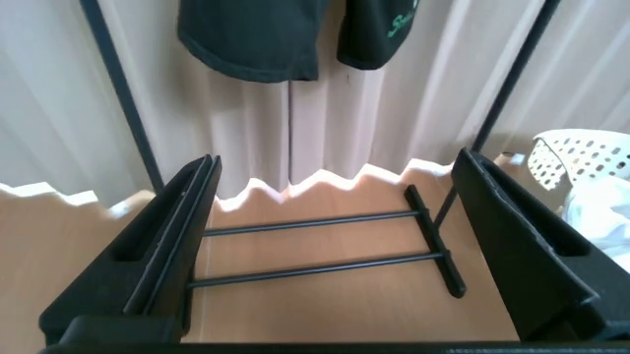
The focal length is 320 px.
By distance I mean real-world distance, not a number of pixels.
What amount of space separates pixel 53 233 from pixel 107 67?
31.30 inches

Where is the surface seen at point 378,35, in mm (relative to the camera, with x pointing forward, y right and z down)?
(557, 116, -239)

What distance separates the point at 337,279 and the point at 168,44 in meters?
0.764

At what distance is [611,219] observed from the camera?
694mm

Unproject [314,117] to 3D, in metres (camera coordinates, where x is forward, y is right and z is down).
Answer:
(0.997, 0.011, -0.175)

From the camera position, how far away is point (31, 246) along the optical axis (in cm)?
98.9

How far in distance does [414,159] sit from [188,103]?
2.623 ft

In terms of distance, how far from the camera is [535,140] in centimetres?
89.5

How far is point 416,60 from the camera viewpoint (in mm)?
898

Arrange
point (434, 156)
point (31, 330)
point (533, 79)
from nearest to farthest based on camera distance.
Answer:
point (31, 330), point (533, 79), point (434, 156)

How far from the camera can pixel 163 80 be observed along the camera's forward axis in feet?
2.771

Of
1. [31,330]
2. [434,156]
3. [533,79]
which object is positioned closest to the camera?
[31,330]

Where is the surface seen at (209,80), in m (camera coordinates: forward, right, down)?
(0.827, -0.260, -0.241)

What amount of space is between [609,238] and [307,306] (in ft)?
2.351

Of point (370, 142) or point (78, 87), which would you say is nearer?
point (78, 87)

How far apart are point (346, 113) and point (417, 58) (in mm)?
249

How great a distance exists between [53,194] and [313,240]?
3.075ft

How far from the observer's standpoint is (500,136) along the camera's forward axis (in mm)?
1166

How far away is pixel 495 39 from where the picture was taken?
35.11 inches

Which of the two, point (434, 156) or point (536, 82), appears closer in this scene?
point (536, 82)

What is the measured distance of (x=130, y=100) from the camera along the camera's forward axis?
568mm

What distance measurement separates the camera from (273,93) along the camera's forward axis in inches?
34.76
